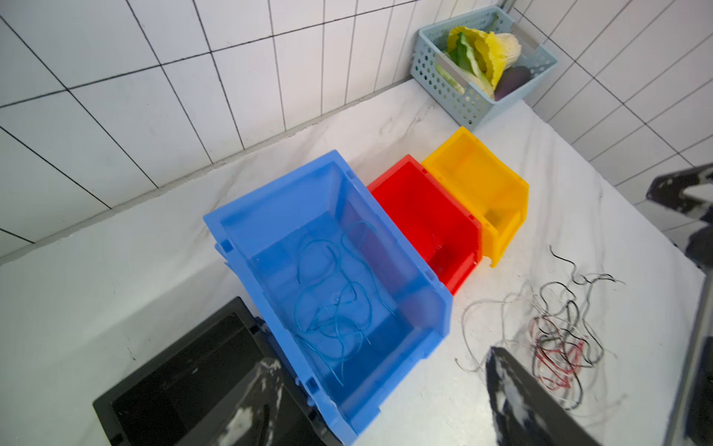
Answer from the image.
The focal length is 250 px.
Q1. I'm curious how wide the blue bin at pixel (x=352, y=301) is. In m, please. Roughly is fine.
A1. Approx. 0.15 m.

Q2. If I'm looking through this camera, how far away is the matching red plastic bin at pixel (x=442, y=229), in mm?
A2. Approx. 377 mm.

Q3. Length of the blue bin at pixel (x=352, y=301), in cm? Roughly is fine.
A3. Approx. 24 cm.

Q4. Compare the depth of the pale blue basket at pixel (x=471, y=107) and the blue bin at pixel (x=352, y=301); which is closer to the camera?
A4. The blue bin.

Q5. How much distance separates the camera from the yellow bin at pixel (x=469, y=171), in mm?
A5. Approx. 428 mm.

